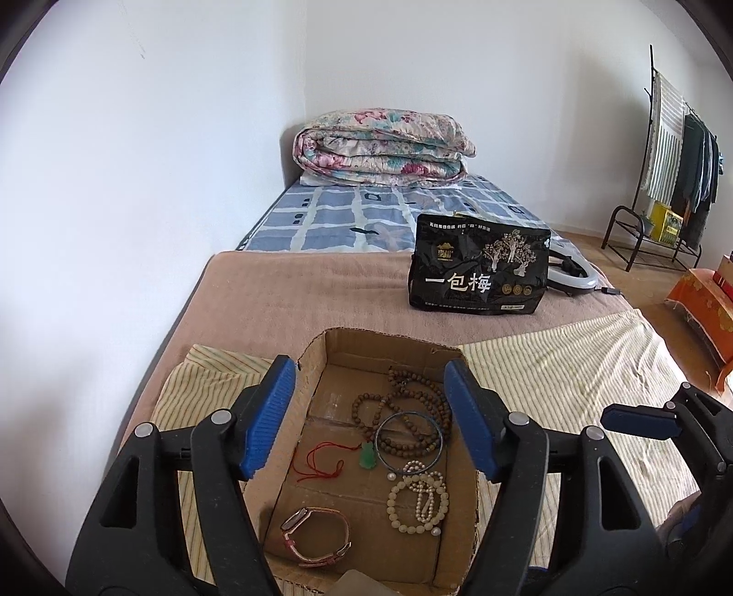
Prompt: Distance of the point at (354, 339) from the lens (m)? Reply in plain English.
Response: The point at (354, 339) sits about 0.32 meters away.

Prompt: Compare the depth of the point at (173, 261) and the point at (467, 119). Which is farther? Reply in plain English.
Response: That would be the point at (467, 119).

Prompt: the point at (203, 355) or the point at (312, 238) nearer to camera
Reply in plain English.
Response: Should be the point at (203, 355).

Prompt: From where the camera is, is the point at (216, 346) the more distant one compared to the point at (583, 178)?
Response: no

